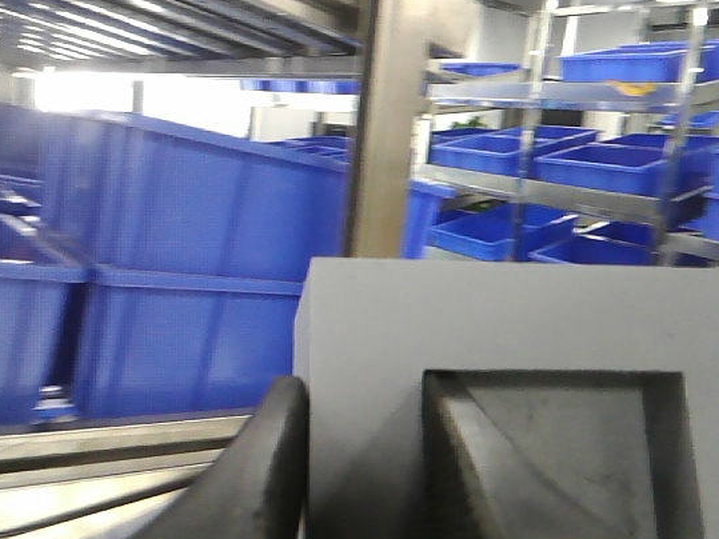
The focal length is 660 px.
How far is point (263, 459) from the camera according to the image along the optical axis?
91 mm

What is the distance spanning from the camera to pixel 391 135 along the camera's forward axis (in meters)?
0.755

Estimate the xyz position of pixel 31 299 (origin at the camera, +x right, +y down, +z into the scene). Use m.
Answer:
(-0.320, 0.029, 0.652)

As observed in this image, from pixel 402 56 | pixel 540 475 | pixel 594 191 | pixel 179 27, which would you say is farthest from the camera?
pixel 594 191

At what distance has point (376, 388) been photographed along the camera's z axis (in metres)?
0.124

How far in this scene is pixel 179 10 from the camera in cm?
100.3

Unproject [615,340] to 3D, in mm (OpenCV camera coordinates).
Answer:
(50, 14, 130)

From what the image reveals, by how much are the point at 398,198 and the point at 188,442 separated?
35.6 centimetres

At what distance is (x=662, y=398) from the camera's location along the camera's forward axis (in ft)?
0.436

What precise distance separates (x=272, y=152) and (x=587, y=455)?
66.1 centimetres

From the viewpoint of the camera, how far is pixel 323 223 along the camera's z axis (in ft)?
2.703

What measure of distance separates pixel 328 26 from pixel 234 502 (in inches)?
34.30

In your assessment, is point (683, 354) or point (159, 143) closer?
point (683, 354)

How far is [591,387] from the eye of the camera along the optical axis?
0.442 ft

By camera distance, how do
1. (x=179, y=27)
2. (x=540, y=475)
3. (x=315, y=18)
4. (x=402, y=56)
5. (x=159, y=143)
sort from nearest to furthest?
(x=540, y=475) < (x=159, y=143) < (x=402, y=56) < (x=315, y=18) < (x=179, y=27)

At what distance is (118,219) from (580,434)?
636mm

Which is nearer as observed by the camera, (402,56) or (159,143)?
(159,143)

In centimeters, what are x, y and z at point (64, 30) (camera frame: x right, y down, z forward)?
(-61.4, -50.0, 137.6)

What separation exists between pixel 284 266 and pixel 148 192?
188 mm

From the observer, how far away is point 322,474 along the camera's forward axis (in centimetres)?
11.2

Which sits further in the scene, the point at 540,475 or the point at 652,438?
the point at 652,438

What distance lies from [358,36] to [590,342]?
822 mm

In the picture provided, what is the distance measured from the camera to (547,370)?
0.132 meters
